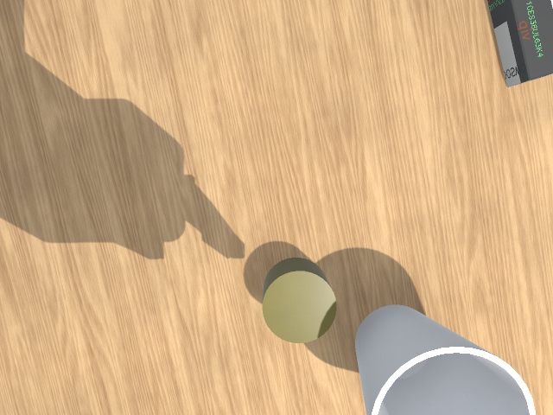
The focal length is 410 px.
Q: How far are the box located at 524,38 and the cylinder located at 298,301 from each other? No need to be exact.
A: about 215 mm
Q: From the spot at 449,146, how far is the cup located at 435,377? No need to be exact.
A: about 159 mm
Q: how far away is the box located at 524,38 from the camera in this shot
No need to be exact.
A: about 255 mm
